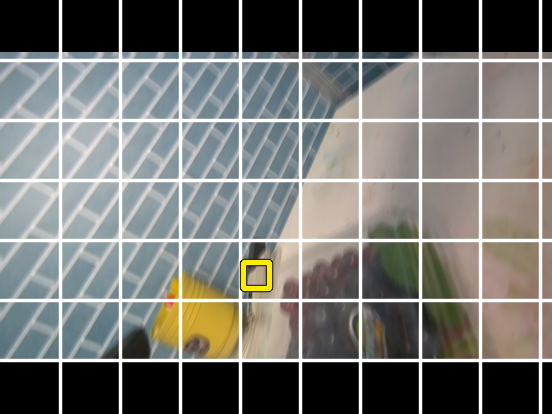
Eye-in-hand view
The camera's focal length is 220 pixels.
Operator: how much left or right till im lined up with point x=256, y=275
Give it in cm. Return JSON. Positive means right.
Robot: {"right_cm": 0.2}
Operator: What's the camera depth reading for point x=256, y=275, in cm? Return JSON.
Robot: {"value_cm": 41.0}
